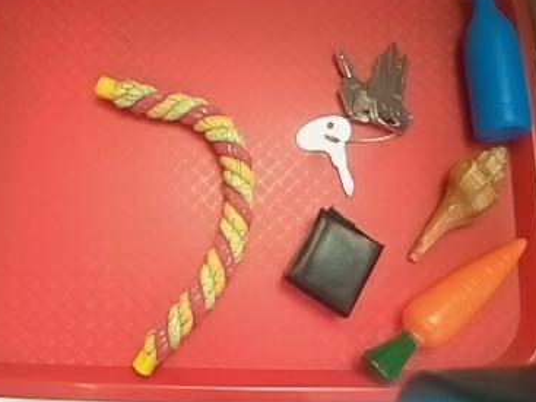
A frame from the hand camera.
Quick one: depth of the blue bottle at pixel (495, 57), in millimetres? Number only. 292
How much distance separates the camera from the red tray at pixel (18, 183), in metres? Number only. 0.299
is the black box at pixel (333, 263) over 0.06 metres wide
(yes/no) no
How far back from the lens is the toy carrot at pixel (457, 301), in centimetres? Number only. 27.9
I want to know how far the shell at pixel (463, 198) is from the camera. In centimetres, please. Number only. 28.4
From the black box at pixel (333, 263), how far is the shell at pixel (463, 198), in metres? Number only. 0.091
